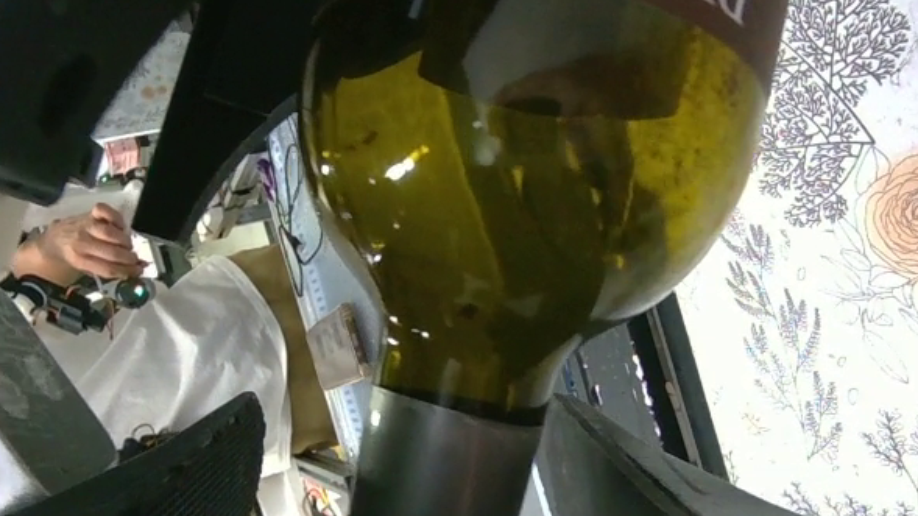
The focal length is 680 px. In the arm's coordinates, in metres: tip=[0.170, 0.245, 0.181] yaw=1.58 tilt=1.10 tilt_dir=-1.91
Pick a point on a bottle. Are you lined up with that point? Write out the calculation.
Bottle: pixel (538, 81)
Spot straight below the gripper: (884, 239)
Offset right in the image ≈ 0.034 m (measured in the arm's xy plane; from this camera angle, the point appears left of the landing spot)
Offset up in the image ≈ 0.076 m
Image right, in the arm's axes = (cos(yaw), sin(yaw)) = (cos(1.58), sin(1.58)) = (-0.009, 1.000)
Image up, in the arm's axes = (-sin(yaw), cos(yaw)) = (-1.000, -0.009)
Move = offset right × image right + offset up × image up = 0.034 × (-0.009, 1.000) + 0.076 × (-1.000, -0.009) = (-0.076, 0.033) m
New position = tip + move = (0.170, 0.245) + (-0.076, 0.033) = (0.094, 0.278) m
Length of the move = √((-0.076)² + 0.033²) = 0.083 m
Lined up (within 0.02 m)? 0.083 ≥ 0.02, so no
